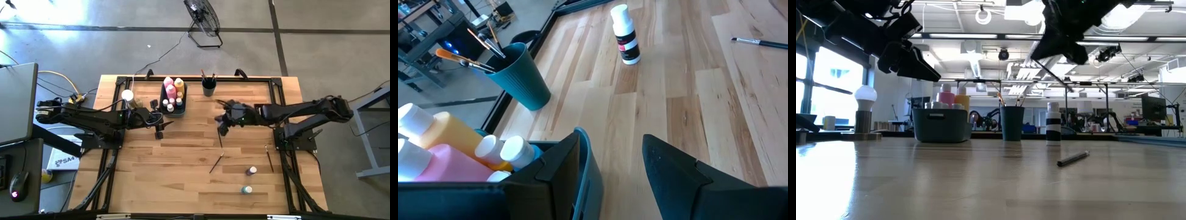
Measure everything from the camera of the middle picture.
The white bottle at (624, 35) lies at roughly 32.1 centimeters from the camera.
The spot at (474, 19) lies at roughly 385.3 centimeters from the camera.
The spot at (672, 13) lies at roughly 42.3 centimeters from the camera.
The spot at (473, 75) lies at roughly 275.6 centimeters from the camera.
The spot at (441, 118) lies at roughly 19.9 centimeters from the camera.
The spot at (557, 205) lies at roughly 6.5 centimeters from the camera.
